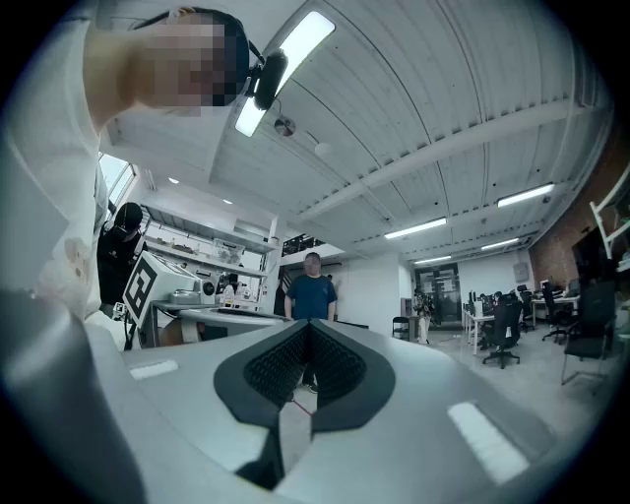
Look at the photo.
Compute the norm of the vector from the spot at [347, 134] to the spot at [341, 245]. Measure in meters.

3.12 m

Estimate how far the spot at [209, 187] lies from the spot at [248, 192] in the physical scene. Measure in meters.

0.72 m

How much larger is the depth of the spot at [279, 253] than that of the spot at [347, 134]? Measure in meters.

1.22 m

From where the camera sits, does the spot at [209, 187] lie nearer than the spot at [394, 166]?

no

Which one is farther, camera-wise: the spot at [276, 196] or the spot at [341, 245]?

the spot at [341, 245]

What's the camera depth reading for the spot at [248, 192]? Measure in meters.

2.61 m

